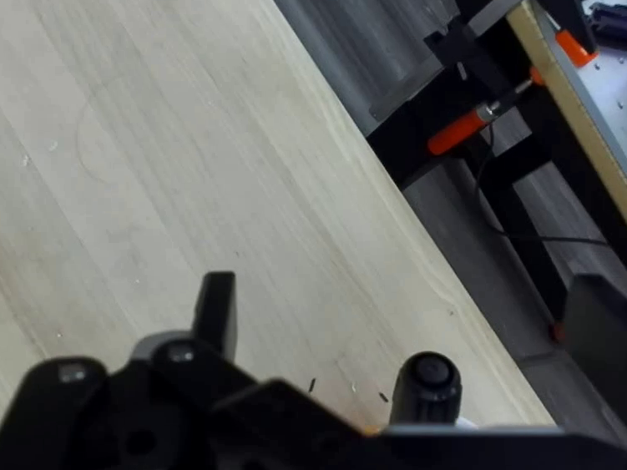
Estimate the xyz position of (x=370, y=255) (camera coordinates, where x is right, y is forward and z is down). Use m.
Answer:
(0.034, 0.368, 0.012)

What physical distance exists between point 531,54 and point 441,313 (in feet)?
0.953

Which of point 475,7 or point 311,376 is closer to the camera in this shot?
point 311,376

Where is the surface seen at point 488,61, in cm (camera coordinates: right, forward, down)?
(16.3, 58.0, -16.3)

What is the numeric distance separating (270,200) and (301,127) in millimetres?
58

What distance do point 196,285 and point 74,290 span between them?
59mm

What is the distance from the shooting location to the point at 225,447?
0.307 feet

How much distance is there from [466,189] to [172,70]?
4.681ft

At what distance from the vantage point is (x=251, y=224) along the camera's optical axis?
0.338m

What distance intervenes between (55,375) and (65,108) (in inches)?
9.60

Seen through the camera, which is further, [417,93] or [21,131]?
[417,93]

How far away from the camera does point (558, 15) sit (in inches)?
20.44

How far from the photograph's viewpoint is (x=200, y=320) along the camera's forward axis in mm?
128

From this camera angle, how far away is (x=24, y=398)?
0.098 meters

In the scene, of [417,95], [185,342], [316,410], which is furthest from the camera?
[417,95]

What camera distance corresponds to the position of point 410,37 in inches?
69.29

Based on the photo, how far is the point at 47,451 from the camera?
8.7 centimetres

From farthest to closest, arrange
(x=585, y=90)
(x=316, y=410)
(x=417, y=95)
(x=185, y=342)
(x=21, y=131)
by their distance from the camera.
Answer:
(x=417, y=95) → (x=585, y=90) → (x=21, y=131) → (x=185, y=342) → (x=316, y=410)

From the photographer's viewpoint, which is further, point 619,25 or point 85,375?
point 619,25

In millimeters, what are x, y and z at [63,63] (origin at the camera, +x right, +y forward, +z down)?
(-133, 321, -91)

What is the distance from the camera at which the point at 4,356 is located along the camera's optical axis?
0.259m

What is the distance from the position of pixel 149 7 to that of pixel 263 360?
0.216 meters

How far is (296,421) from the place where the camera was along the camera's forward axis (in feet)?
0.292
